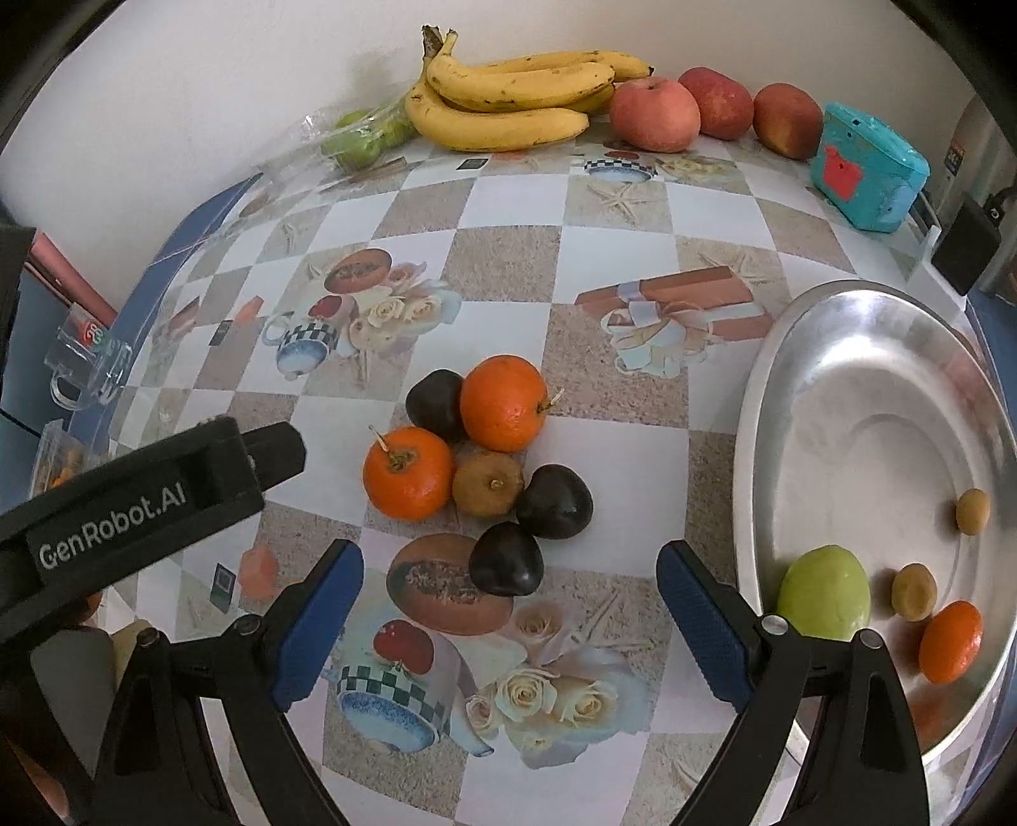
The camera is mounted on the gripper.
how wide would u say one of the fruits is
2.5 centimetres
How far away from the viewer does the green fruit sit?
8.5 centimetres
Who's farther from the camera here, the silver bowl or the table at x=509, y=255?
The table
